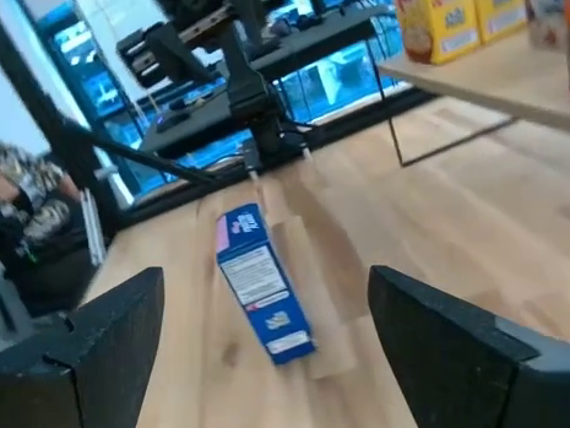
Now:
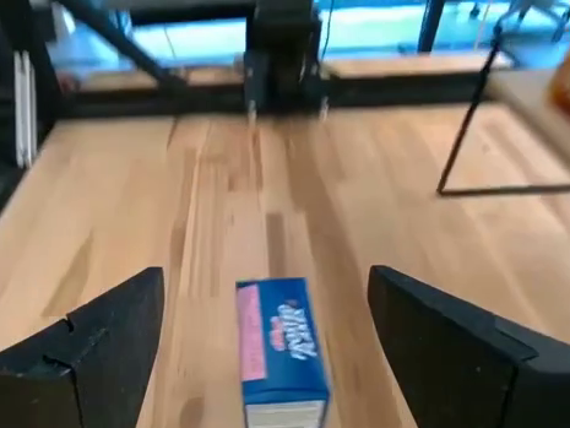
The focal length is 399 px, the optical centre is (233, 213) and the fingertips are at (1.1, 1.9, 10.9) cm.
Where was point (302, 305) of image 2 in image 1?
[251, 213]
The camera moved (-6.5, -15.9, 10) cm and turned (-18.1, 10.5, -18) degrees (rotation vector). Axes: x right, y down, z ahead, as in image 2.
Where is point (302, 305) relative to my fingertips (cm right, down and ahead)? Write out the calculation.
Same point in image 1: (251, 213)
Lens distortion: small
Without the rotation = (251, 213) rotated by (18.1, -10.5, 18) degrees = (197, 78)
Disparity in y = 78 - 305 = -227 px
Pixels from centre = 78 - 213 = -135 px
Depth = (focal length * move down - pixels from centre * move ahead) / disparity = (399 * (-15.9) - (-135) * 10) / (-227) = (-6344.1 - (-1350)) / (-227) = -4994.1 / (-227) = 22.0 cm
Right of the camera = (x - centre x) * depth / focal length = (302 - 233) * 22.0 / 399 = 3.8 cm
Down from the camera = (y - centre y) * depth / focal length = (305 - 213) * 22.0 / 399 = 5.1 cm
From the fingertips = (right, down, depth) - fingertips = (3.8, 5.1, 22.0) - (1.1, 1.9, 10.9) = (2.7, 3.2, 11.1) cm
Would closing now pinch that exact spot? no
